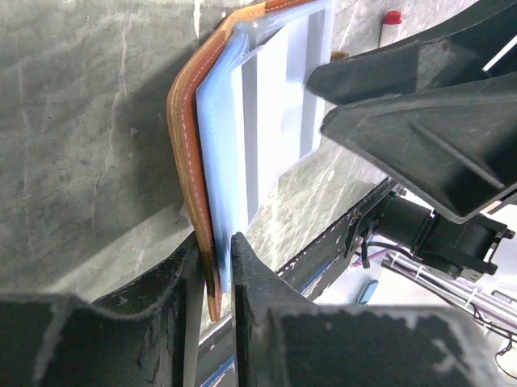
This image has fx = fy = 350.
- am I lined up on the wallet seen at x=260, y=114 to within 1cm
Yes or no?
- no
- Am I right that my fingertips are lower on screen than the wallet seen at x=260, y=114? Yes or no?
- yes
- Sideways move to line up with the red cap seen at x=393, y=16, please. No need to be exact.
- right 12cm
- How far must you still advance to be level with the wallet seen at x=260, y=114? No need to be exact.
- about 5cm
